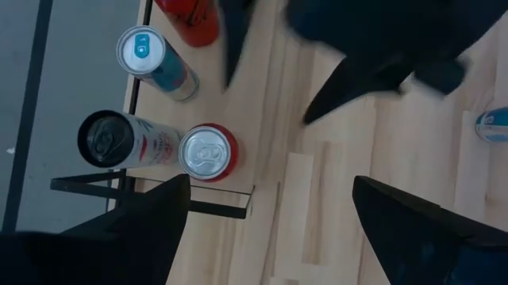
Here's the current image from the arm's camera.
The red-and-white can at pixel (209,146) doesn't move. Which way, right or left, does the dark-topped can at pixel (124,142) need to travel in the image to reach it?

right

which way from the jaws is the blue can at pixel (493,119) in the image, right or left?

right

Looking at the picture, would you say the red cola can at pixel (193,16) is left or right of the blue can at pixel (493,119)?

left

